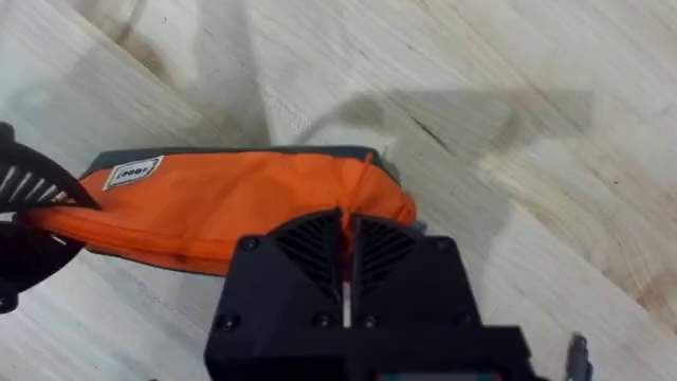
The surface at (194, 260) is 98 mm above the tabletop.
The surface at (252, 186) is 68 mm above the tabletop.
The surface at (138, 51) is 0 mm above the tabletop.
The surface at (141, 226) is 92 mm above the tabletop.
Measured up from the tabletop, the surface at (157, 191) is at 69 mm.
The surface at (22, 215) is 92 mm above the tabletop.
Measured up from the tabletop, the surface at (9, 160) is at 101 mm.
